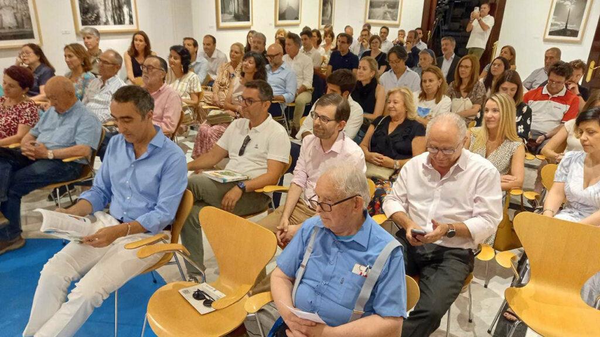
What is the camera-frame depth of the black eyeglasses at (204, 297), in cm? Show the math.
Opposite edges: (193, 291), (212, 304)
Real span across the view ≈ 12.1 cm
Span in the image = √((212 − 193)² + (304 − 291)²) = 23 px
Focal length ≈ 400 px
Distance from the camera = focal length × real span ÷ span in the image = 400 × 12.1 ÷ 23 = 210.4 cm
